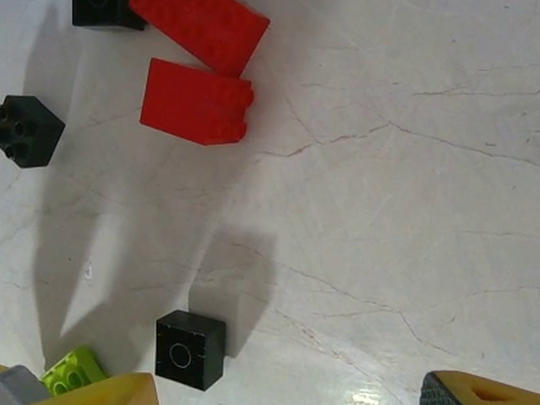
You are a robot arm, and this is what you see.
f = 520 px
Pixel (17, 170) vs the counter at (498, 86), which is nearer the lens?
The counter at (498, 86) is closest.
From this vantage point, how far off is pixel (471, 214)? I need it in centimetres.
22 cm.
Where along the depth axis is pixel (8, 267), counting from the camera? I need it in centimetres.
Approximately 35 cm.
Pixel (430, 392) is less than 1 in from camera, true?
no
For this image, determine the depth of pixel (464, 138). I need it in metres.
It's roughly 0.22 m from the lens.
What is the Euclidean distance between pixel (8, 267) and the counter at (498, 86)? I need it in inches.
It comes to 13 in.
